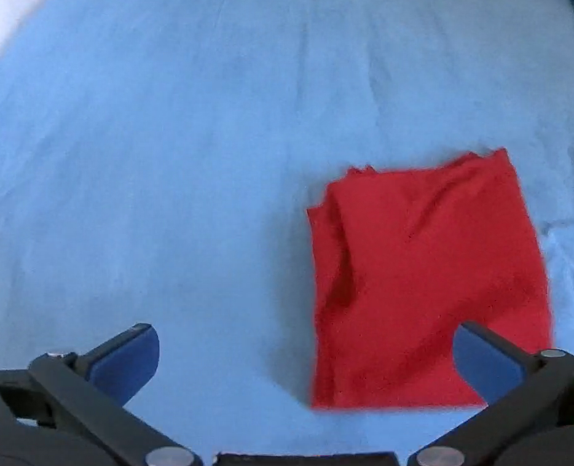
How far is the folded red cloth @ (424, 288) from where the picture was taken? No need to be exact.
392 millimeters
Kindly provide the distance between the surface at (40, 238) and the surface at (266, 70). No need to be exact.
379 millimeters
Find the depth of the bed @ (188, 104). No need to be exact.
586 millimeters
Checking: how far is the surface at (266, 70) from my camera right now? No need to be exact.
619 millimeters
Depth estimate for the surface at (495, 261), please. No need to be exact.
398 millimeters
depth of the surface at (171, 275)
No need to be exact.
443 millimeters
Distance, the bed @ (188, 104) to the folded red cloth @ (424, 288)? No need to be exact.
392 millimeters
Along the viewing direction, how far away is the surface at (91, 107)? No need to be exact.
597 millimeters
